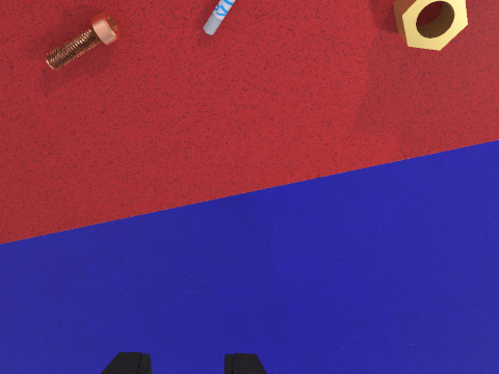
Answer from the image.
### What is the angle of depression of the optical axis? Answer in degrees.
51°.

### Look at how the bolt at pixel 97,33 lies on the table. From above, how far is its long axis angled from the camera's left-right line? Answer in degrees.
29°.

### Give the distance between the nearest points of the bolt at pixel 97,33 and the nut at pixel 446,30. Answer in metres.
0.176 m.

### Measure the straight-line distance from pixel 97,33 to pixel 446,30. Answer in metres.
0.220 m.

